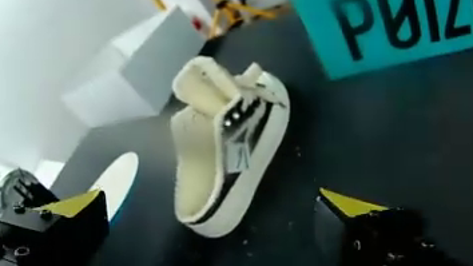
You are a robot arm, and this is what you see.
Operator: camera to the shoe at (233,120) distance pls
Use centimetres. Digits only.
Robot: 33
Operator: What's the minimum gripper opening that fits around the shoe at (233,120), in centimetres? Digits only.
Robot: 13
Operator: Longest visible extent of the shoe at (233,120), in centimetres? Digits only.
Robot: 20
